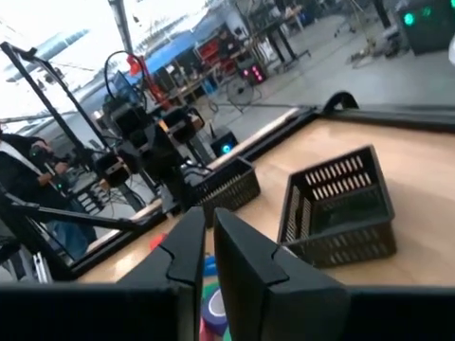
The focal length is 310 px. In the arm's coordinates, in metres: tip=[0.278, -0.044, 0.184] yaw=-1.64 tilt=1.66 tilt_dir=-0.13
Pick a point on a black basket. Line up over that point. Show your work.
Black basket: at (338, 213)
Spot straight below the gripper: below the picture
Offset right in the picture: about 0.096 m
Offset up in the picture: about 0.265 m
Picture right, in the arm's axes = (cos(yaw), sin(yaw)) = (cos(-1.64), sin(-1.64)) = (-0.069, -0.998)
Picture up, in the arm's axes = (-sin(yaw), cos(yaw)) = (0.998, -0.069)
Move = offset right * picture right + offset up * picture up = 0.096 * (-0.069, -0.998) + 0.265 * (0.998, -0.069) = (0.258, -0.114) m
New position = tip + move = (0.278, -0.044) + (0.258, -0.114) = (0.536, -0.158) m
Length of the move = sqrt(0.258^2 + (-0.114)^2) = 0.282 m
Lined up before the move (within 0.02 m)? 0.282 >= 0.02, so no
